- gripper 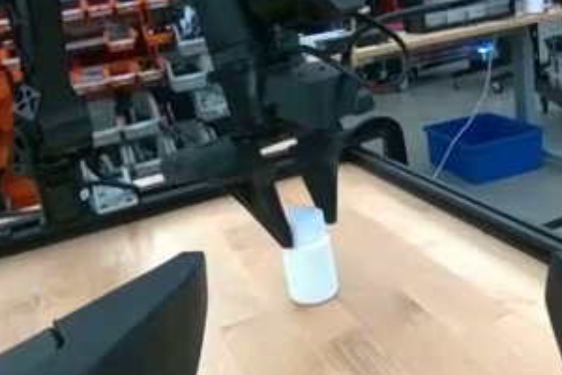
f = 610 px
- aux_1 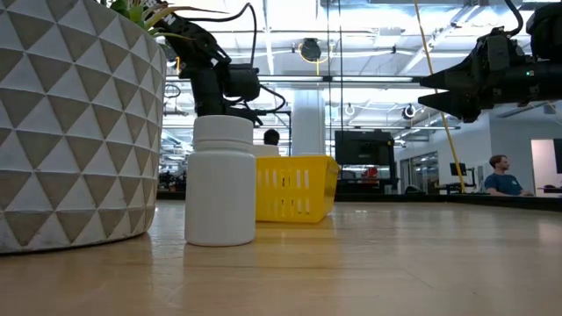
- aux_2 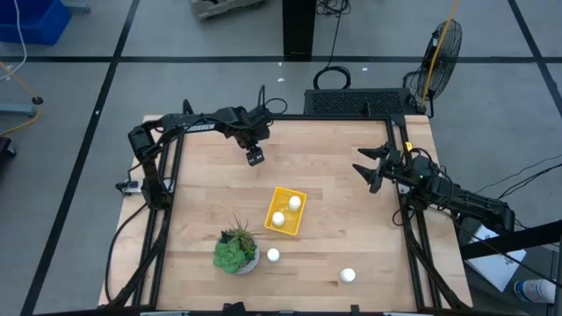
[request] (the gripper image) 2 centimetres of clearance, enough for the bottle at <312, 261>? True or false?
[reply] False.
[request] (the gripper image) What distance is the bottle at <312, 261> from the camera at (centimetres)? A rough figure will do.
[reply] Approximately 48 centimetres.
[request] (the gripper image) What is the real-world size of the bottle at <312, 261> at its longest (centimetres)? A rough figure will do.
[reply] Approximately 8 centimetres.
